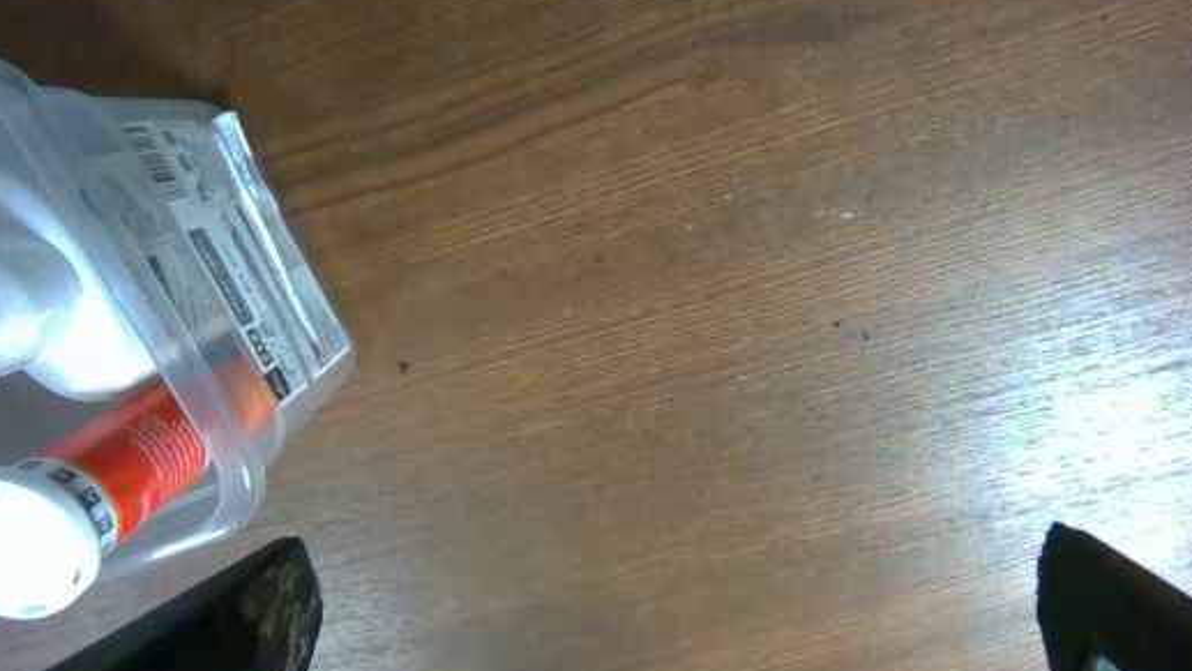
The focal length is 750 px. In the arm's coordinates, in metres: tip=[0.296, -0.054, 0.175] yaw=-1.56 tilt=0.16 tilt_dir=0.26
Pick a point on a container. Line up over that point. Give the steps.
Container: pixel (114, 185)
Going straight down, the gripper lands at: (672, 266)
Offset right in the image ~ -0.141 m
Offset up in the image ~ 0.038 m
Image right, in the arm's axes = (cos(yaw), sin(yaw)) = (cos(-1.56), sin(-1.56)) = (0.011, -1.000)
Image up, in the arm's axes = (-sin(yaw), cos(yaw)) = (1.000, 0.011)
Move = offset right * image right + offset up * image up = -0.141 * (0.011, -1.000) + 0.038 * (1.000, 0.011) = (0.036, 0.141) m
Target = tip + move = (0.296, -0.054) + (0.036, 0.141) = (0.332, 0.087) m
Distance to move = sqrt(0.036**2 + 0.141**2) = 0.146 m
Lined up before moving (within 0.02 m)? 0.146 >= 0.02, so no
